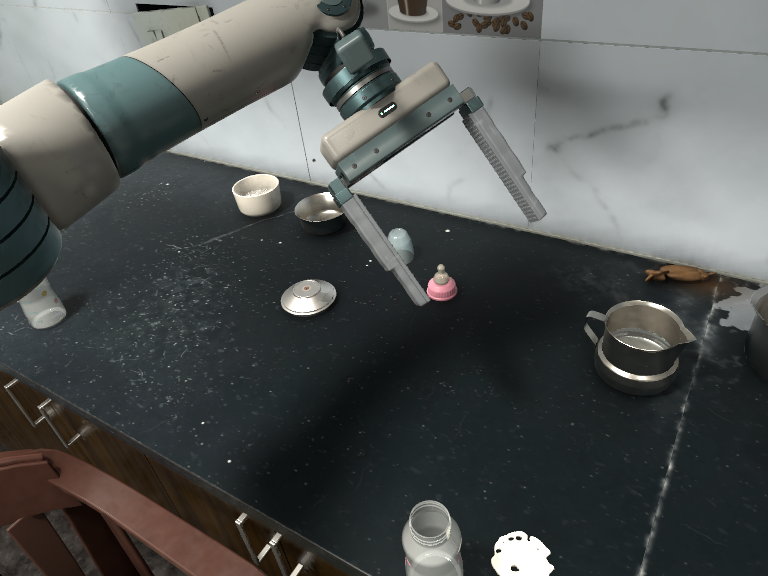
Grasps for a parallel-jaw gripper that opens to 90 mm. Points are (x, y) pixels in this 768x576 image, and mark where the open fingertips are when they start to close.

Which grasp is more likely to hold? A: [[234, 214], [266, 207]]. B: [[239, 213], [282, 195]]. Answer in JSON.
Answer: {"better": "B", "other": "finger_hits_object"}

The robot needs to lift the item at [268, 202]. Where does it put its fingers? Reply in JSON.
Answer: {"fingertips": [[236, 212], [285, 201]]}

